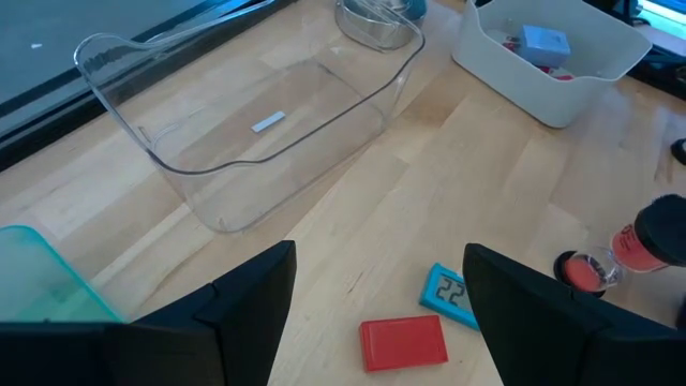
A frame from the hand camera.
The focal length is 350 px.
[request] After spinning the image half a turn, is the white bin @ (547, 64) on the right-hand side?
[reply] no
[request] Looking at a transparency of this image from the side where it reads correctly, is the teal digital clock to the left or right?
[reply] right
[request] To tow the teal digital clock closer to the centre of the photo, which side of it should the rope be tied to, right or left?
[reply] left
